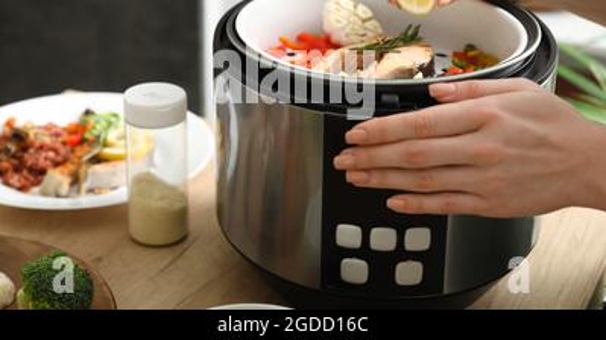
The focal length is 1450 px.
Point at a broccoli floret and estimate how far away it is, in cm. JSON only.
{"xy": [53, 289], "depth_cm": 102.4}
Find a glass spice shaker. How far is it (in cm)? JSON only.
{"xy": [157, 163], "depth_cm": 116.3}
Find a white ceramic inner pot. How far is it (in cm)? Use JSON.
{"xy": [394, 20], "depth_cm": 121.1}
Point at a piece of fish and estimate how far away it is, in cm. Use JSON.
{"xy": [404, 64], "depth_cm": 107.9}
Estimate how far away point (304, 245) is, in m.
1.046
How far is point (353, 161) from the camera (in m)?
0.994
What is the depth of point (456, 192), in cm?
100.0
